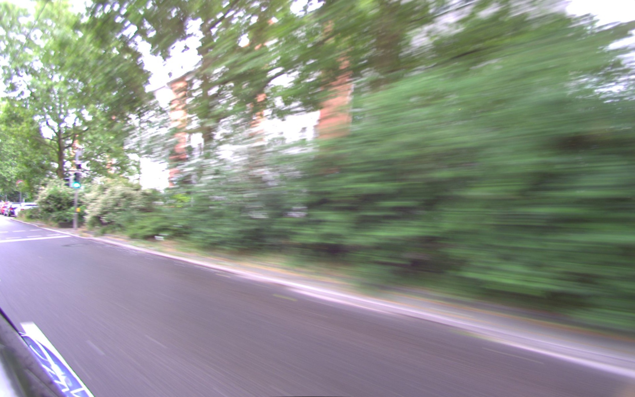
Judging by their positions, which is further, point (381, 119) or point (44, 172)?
point (44, 172)

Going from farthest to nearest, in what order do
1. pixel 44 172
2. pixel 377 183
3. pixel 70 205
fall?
pixel 44 172 > pixel 70 205 > pixel 377 183

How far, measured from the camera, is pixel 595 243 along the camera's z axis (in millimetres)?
3338

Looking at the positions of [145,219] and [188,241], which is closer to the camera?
[188,241]

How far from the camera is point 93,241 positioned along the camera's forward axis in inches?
503

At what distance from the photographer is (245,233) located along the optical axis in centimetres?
742

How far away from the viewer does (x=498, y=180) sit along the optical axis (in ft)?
13.0

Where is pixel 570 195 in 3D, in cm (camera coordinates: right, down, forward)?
(282, -2, 361)

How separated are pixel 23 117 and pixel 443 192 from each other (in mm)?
29085

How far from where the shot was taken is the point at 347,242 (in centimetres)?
611

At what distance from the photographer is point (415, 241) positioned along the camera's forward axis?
15.8ft

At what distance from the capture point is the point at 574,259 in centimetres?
327

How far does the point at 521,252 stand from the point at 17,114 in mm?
33480

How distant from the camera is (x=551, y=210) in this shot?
3471 mm

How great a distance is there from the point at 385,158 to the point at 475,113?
1310mm

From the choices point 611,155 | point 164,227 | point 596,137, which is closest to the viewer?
point 611,155

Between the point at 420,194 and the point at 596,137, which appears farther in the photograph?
the point at 420,194

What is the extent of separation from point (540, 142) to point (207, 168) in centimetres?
787

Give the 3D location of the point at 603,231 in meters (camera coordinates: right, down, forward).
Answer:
(2.71, 0.30, 3.07)

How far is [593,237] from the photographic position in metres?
3.31

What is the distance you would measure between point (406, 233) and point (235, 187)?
5.14m

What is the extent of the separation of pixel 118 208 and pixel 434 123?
12941mm

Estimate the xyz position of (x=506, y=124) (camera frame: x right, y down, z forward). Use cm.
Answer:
(273, -99, 464)
